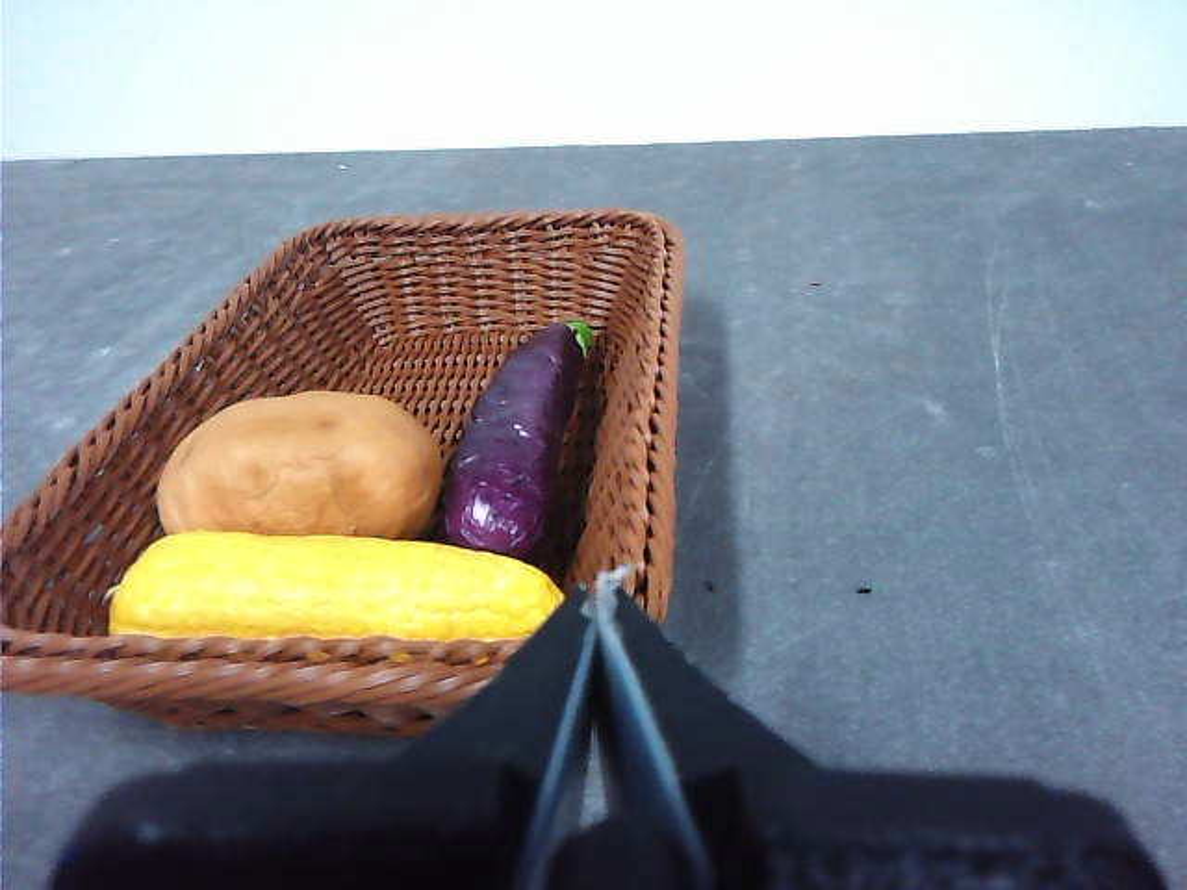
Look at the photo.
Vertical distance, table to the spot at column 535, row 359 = 4.9 centimeters
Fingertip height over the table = 11.4 centimeters
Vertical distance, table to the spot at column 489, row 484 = 5.1 centimeters
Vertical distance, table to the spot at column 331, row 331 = 2.7 centimeters
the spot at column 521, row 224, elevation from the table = 6.1 centimeters
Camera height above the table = 21.4 centimeters
